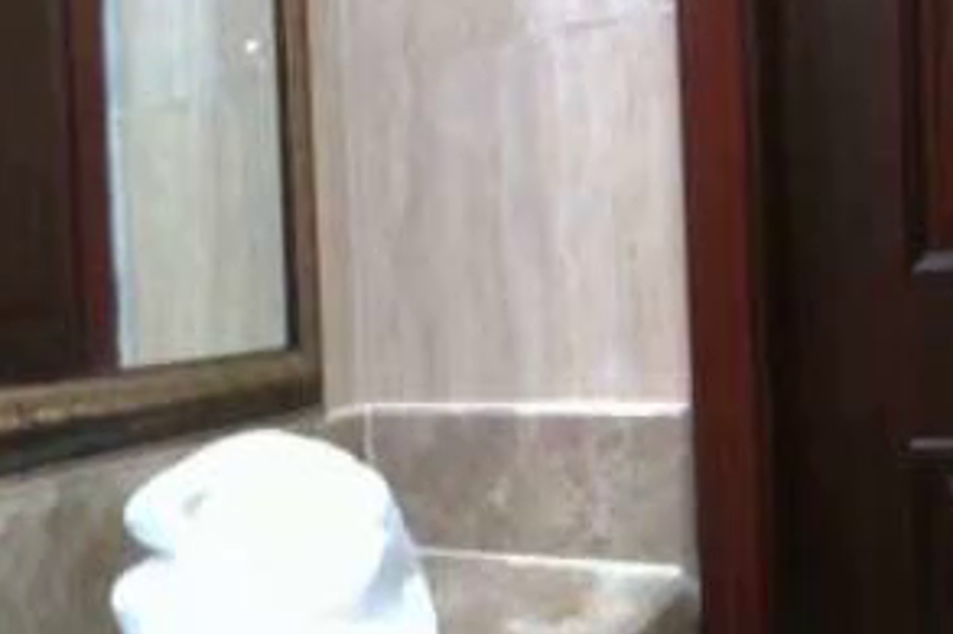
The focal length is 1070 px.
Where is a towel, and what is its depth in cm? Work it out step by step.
Position in the image: (274, 564)
Endpoints: (128, 533), (435, 605)
Apparent size = sqrt((435 - 128)^2 + (605 - 533)^2) = 315 px
Physical size ≈ 23.6 cm
Depth = focal length * physical size / apparent size = 1070 * 23.6 / 315 = 80.2 cm
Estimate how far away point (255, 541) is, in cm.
77.7
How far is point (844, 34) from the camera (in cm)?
103.6
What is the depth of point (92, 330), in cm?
128.9
